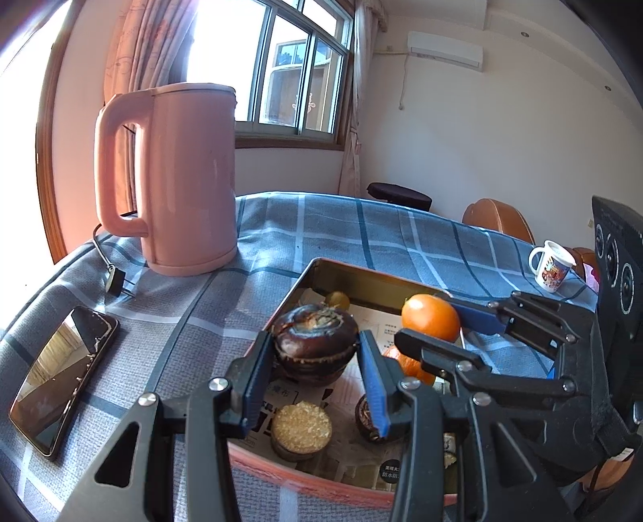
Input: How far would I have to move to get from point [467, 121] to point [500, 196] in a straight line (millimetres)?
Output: 806mm.
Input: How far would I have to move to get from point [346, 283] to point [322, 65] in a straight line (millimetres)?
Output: 2231mm.
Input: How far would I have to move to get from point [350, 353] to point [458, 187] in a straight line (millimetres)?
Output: 2572mm.
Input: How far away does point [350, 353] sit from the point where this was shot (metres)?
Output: 0.107m.
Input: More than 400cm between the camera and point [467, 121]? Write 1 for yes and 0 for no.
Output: 0
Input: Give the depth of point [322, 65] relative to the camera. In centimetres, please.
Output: 155.1cm.
